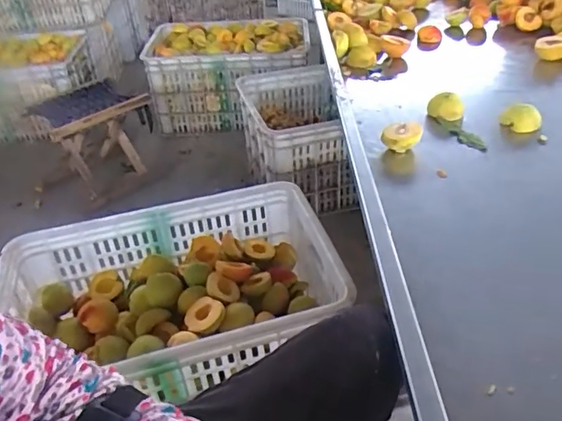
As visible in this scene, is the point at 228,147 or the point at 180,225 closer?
the point at 180,225

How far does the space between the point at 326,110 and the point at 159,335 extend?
34.84 inches

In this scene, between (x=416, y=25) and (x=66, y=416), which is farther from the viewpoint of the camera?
(x=416, y=25)

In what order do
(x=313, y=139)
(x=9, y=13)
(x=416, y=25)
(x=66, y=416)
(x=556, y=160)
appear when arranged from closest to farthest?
(x=66, y=416), (x=556, y=160), (x=313, y=139), (x=416, y=25), (x=9, y=13)

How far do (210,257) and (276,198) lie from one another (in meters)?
0.170

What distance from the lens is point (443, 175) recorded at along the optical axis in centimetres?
76.0

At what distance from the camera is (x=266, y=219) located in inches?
39.75

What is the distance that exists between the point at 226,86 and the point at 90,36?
593 millimetres

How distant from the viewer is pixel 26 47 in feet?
5.820

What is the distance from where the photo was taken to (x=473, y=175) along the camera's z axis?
0.768m

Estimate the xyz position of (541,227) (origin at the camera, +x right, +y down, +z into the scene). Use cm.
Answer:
(33.9, 2.2, 66.8)

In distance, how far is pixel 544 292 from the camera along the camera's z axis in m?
0.589

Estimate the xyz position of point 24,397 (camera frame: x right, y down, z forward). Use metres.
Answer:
(-0.166, 0.121, 0.332)

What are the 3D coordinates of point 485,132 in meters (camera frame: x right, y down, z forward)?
(0.337, -0.129, 0.846)

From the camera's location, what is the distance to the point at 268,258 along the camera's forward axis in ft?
3.165

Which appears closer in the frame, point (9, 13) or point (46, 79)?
point (46, 79)

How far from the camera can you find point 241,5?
2403mm

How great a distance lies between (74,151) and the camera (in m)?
1.438

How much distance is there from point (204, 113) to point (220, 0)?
3.237 ft

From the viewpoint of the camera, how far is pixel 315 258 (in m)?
0.875

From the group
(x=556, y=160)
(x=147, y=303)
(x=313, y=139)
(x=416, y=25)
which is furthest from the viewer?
(x=416, y=25)

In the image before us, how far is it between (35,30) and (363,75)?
4.521ft

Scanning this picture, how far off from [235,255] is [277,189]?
150mm
